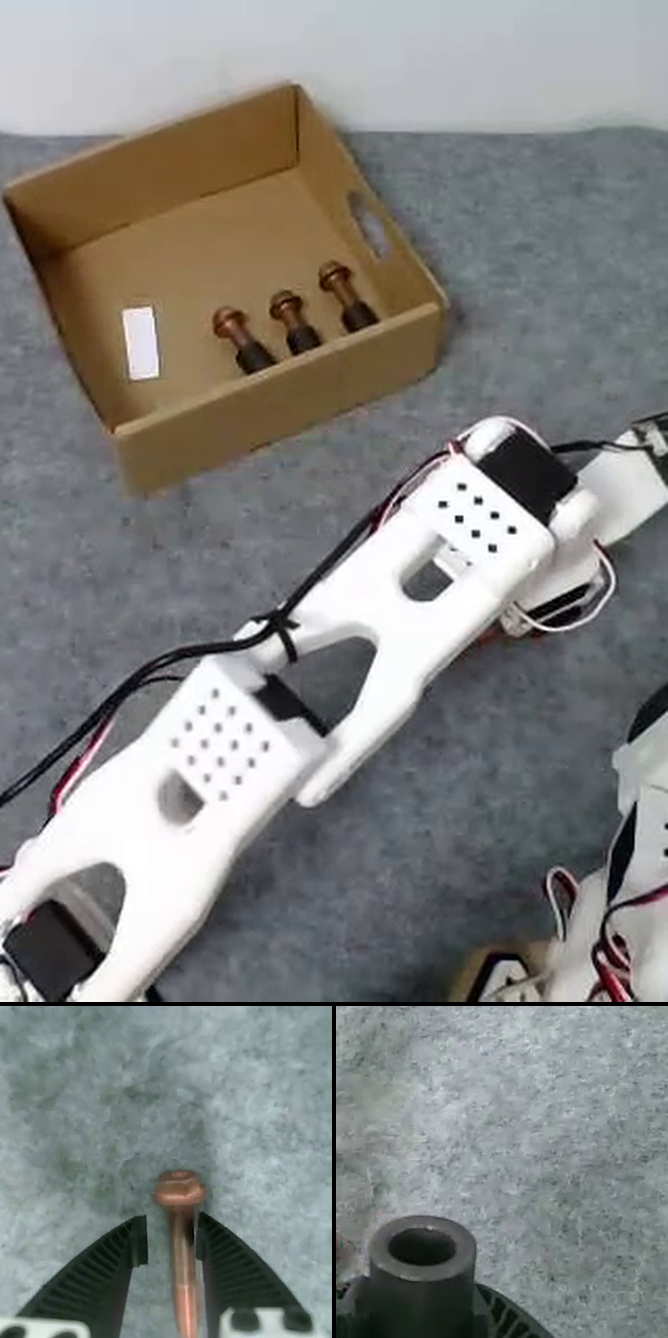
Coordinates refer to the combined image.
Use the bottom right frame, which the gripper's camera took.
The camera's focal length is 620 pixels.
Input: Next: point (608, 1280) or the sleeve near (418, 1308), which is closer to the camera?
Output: The sleeve near (418, 1308) is nearer.
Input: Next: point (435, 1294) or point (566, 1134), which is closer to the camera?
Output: Point (435, 1294) is nearer.
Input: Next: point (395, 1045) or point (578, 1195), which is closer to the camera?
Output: Point (578, 1195) is nearer.
